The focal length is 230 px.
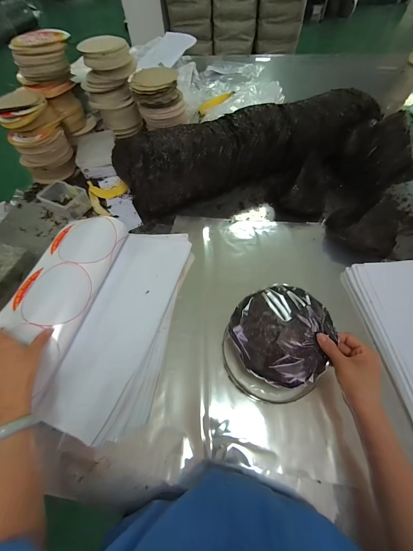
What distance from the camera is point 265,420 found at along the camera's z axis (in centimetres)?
43.5

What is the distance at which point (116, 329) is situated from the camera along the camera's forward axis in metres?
0.499

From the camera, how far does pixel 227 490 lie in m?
0.296

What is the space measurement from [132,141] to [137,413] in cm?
60.4

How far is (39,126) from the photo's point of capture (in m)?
0.674

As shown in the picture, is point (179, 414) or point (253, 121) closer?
point (179, 414)

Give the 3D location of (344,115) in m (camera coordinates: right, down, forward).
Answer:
(0.402, -0.468, 0.675)

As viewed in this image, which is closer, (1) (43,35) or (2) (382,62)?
(1) (43,35)

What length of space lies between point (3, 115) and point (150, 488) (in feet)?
3.150

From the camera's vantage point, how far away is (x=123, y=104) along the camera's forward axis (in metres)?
0.780

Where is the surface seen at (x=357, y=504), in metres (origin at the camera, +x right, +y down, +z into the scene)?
(0.239, 0.363, 0.383)

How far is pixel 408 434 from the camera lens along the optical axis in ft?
1.389

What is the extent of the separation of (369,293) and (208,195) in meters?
0.474

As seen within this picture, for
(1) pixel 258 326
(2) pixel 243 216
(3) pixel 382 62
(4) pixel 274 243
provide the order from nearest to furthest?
1. (1) pixel 258 326
2. (4) pixel 274 243
3. (2) pixel 243 216
4. (3) pixel 382 62

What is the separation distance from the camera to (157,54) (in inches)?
46.32

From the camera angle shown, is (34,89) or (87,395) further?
(34,89)

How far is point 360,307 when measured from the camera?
51.5cm

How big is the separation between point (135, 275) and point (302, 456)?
48.5 cm

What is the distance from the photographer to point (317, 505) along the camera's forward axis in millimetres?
376

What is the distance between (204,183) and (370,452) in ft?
2.095

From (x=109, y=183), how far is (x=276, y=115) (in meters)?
0.559

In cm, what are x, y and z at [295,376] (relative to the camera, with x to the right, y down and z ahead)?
(14.6, 16.6, 38.9)

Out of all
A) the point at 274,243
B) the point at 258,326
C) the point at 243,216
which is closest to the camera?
the point at 258,326
